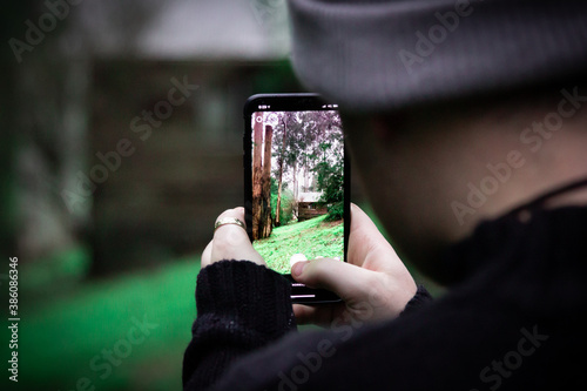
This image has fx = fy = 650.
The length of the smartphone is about 14.8 cm.
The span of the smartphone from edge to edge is 7.3 cm.
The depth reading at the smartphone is 46.8 cm.
